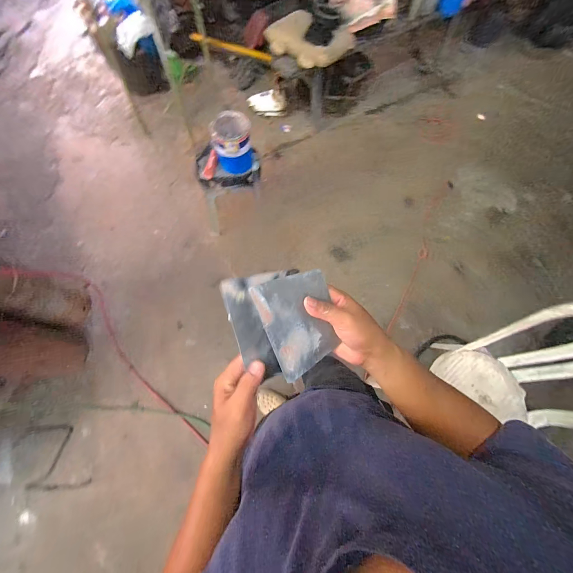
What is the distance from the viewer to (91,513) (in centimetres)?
126.5

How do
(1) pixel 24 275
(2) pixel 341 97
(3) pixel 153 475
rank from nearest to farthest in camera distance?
(1) pixel 24 275
(3) pixel 153 475
(2) pixel 341 97

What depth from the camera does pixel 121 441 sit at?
1.35 metres

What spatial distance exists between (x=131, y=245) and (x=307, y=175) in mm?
1253

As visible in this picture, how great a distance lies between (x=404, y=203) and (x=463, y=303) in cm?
76.0

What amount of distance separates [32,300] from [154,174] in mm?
1038

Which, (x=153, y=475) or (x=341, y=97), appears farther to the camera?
(x=341, y=97)

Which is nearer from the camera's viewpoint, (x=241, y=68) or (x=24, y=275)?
(x=24, y=275)

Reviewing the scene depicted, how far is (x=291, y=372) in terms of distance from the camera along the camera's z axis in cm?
35.4

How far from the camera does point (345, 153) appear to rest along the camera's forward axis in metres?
2.09

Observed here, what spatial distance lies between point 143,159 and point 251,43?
4.354ft

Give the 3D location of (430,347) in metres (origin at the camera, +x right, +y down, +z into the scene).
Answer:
(0.863, 0.365, 1.588)

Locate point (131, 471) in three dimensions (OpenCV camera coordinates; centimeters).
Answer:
(-79.0, 94.2, 135.4)

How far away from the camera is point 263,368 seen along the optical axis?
1.078ft

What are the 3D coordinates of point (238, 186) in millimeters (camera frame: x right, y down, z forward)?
(-249, -523, 1391)

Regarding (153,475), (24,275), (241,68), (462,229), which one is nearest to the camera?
(24,275)

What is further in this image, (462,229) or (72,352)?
(462,229)

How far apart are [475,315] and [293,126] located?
182.0 cm

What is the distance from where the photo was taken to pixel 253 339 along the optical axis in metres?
0.33

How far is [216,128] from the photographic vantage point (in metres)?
1.18

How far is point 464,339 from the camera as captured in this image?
155.6 cm

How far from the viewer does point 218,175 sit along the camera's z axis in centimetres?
132.1

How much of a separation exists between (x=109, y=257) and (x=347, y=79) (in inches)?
78.46
